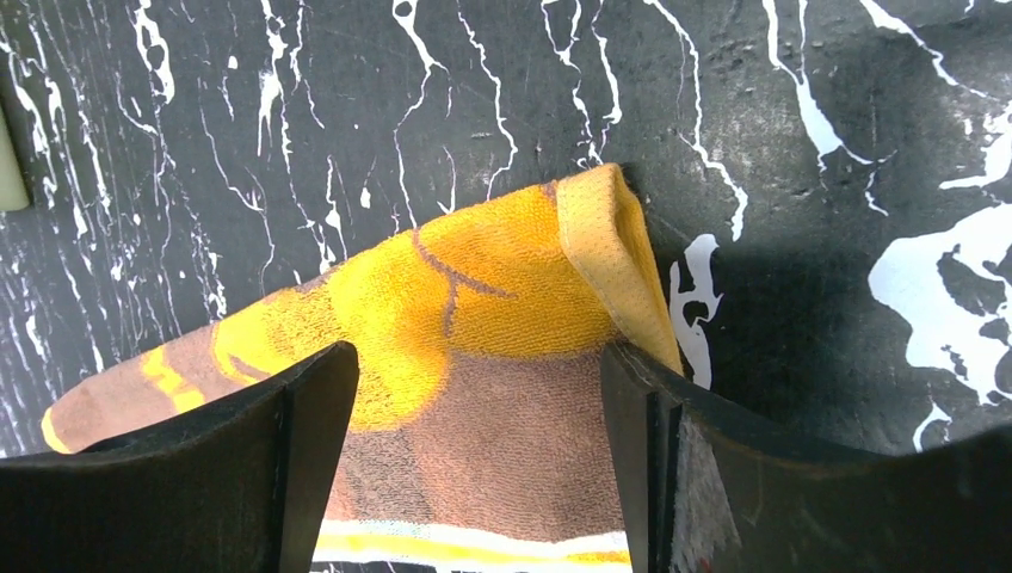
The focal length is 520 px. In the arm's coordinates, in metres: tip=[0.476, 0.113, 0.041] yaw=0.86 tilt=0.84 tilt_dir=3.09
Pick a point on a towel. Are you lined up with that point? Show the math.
Towel: pixel (477, 310)
Going straight down, the gripper lands at: (508, 336)
Error right in the image ~ -0.010 m
Error up in the image ~ 0.007 m
Image right, in the arm's axes = (cos(yaw), sin(yaw)) = (cos(0.86), sin(0.86)) = (0.652, 0.758)
Image up, in the arm's axes = (-sin(yaw), cos(yaw)) = (-0.758, 0.652)
Move = error right * image right + error up * image up = -0.010 * (0.652, 0.758) + 0.007 * (-0.758, 0.652) = (-0.012, -0.003) m
Goal = tip + move = (0.476, 0.113) + (-0.012, -0.003) = (0.464, 0.110) m
Length of the move = sqrt((-0.012)**2 + (-0.003)**2) = 0.012 m
Lined up (within 0.02 m)? 0.012 < 0.02, so yes
